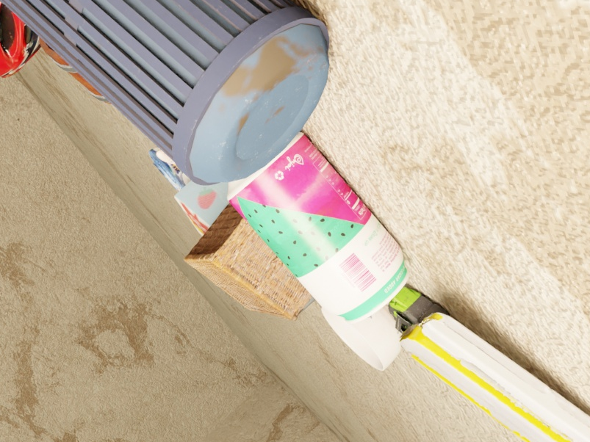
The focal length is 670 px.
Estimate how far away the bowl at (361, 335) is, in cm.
80.5
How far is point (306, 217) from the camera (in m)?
0.554
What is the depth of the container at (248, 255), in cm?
77.7
